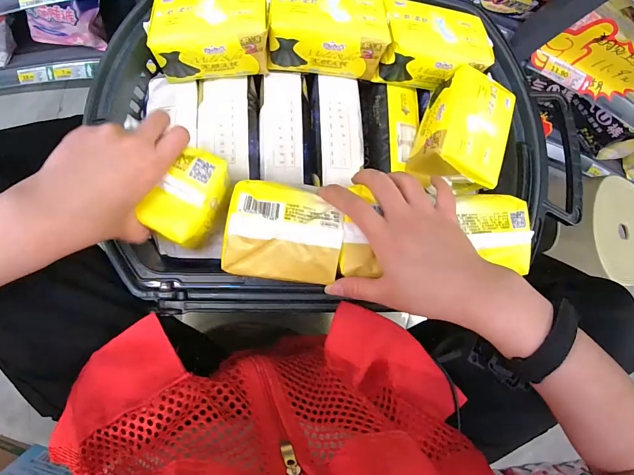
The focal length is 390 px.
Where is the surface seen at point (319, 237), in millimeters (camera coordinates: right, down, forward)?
(2, 0, 298)

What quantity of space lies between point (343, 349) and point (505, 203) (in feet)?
0.654

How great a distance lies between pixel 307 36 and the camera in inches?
13.94

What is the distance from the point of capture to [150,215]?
0.865ft

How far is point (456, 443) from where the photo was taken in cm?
25.4

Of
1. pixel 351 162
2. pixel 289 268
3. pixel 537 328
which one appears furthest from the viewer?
pixel 351 162

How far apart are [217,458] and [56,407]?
0.231m

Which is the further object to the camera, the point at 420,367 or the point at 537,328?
the point at 420,367

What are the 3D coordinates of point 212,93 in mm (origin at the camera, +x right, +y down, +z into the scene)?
(-118, -175, 430)

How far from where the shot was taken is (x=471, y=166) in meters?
0.358

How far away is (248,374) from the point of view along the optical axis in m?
0.290

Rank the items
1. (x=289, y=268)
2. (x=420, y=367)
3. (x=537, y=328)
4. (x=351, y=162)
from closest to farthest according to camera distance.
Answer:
(x=537, y=328) → (x=289, y=268) → (x=420, y=367) → (x=351, y=162)

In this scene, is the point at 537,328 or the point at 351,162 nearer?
the point at 537,328

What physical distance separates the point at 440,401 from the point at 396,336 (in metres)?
0.079

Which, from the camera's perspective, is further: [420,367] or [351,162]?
[351,162]

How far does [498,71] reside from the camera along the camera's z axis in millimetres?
417

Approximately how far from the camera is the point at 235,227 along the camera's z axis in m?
0.286

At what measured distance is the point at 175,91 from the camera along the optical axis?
432 mm

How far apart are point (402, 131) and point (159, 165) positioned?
29.7 centimetres

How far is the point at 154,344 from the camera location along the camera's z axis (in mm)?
277

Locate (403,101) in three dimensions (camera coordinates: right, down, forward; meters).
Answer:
(0.106, -0.166, 0.445)

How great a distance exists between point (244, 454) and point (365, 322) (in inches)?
6.51

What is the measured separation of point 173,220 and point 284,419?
16.4cm
